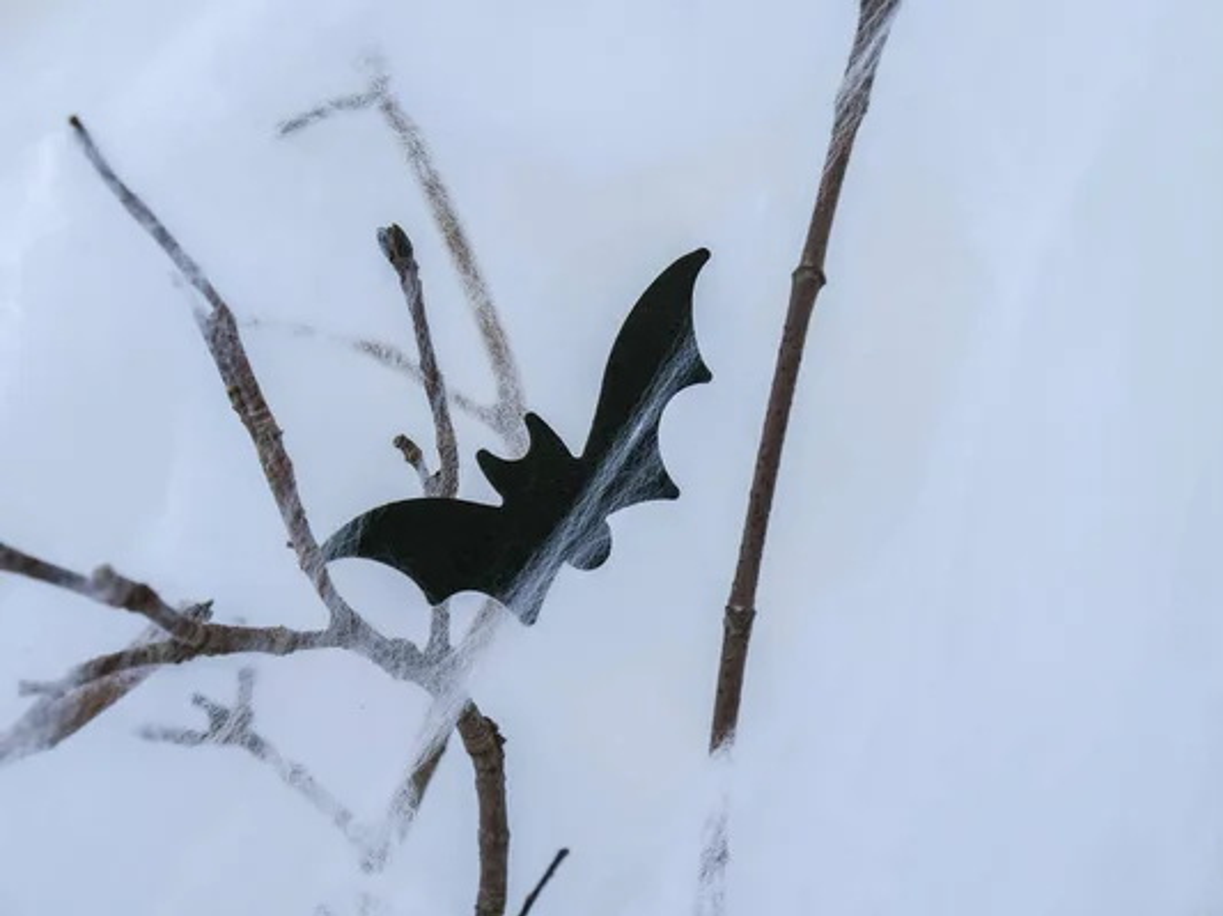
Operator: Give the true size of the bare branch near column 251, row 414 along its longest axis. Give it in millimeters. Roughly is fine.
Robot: 139 mm
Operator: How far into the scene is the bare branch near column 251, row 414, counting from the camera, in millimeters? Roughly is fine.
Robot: 427 mm
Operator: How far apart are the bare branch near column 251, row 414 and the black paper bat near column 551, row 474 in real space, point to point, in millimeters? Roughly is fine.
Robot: 76 mm
